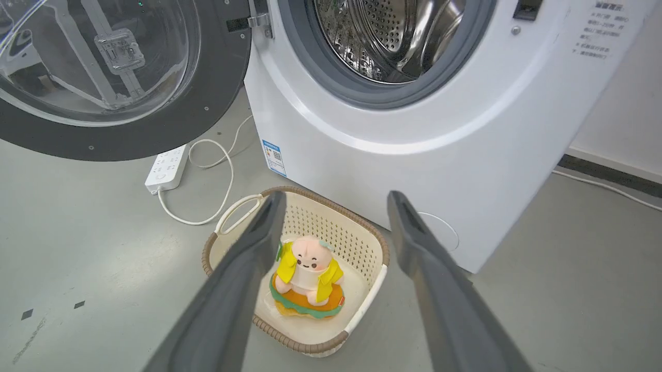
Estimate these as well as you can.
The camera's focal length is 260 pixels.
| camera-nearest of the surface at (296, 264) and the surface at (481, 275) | The surface at (296, 264) |
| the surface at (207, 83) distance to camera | 472 mm |
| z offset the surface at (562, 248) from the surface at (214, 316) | 520 mm |
